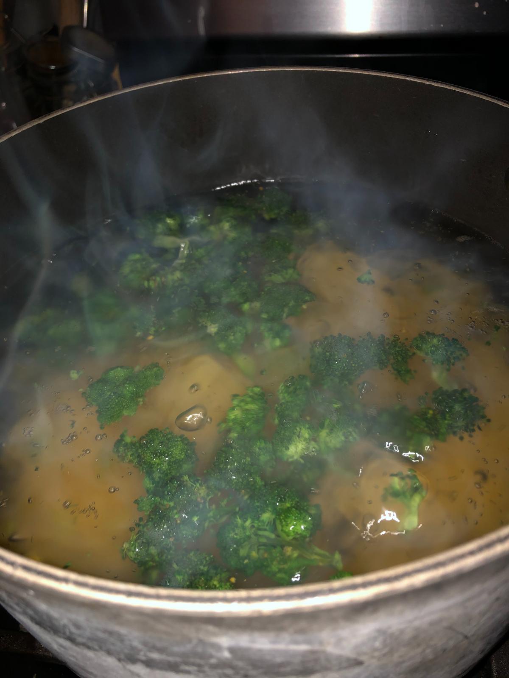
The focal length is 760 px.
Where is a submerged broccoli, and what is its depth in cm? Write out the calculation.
Pixel: (275, 537)
Edges: (218, 536), (339, 554)
Size in the image = sqrt((339 - 218)^2 + (554 - 536)^2) = 122 px
True size: about 5.2 cm
Distance = focal length * true size / size in the image = 760 * 5.2 / 122 = 32.4 cm
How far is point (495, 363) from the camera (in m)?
0.383
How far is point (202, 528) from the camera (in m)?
0.329
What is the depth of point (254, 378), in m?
0.380
